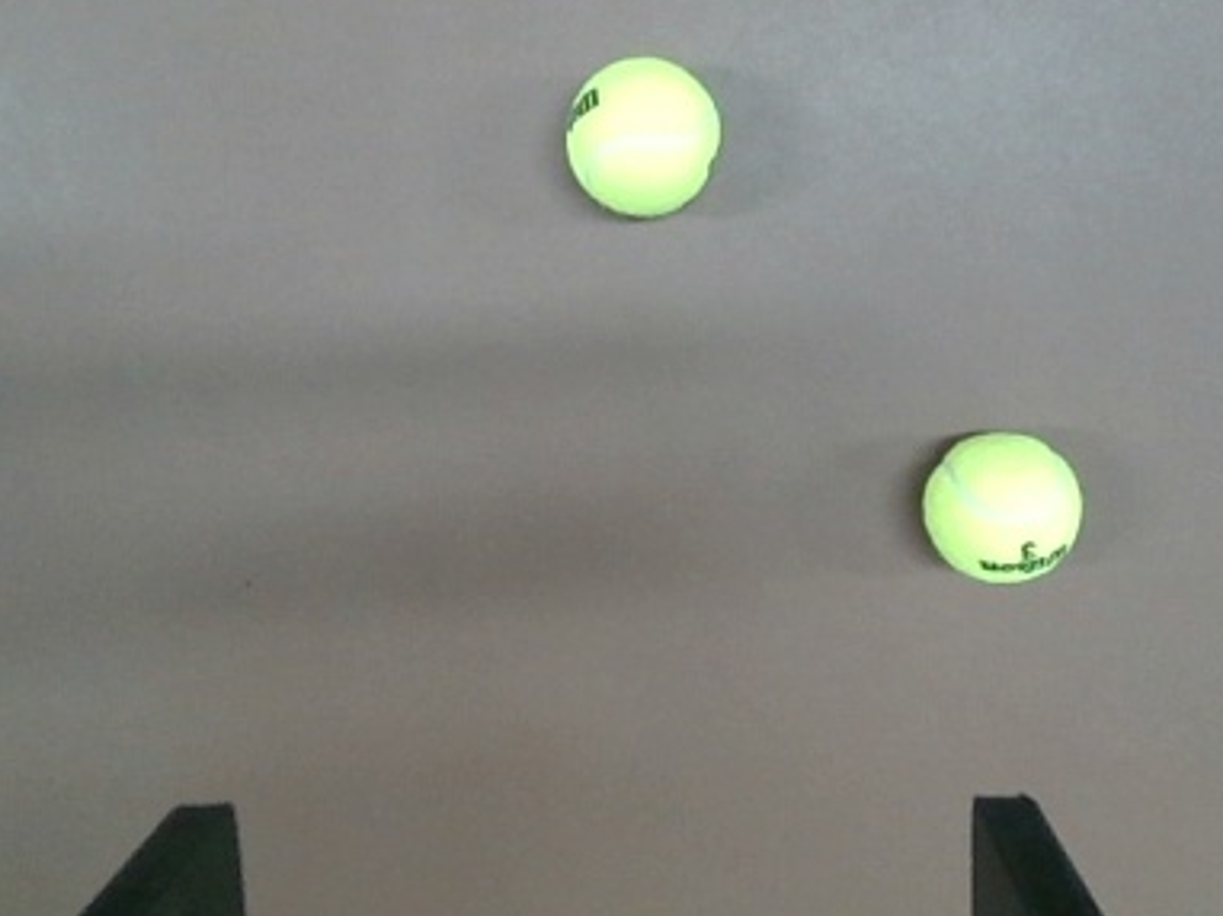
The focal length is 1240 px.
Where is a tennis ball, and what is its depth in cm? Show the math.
Location: (641, 123)
Endpoints: (643, 59), (643, 216)
Size in the image = 216 − 59 = 157 px
Physical size ≈ 6.7 cm
Depth = focal length × physical size ÷ size in the image = 1240 × 6.7 ÷ 157 = 52.9 cm
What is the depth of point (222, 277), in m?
0.59
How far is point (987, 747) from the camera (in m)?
0.61
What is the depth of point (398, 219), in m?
0.59
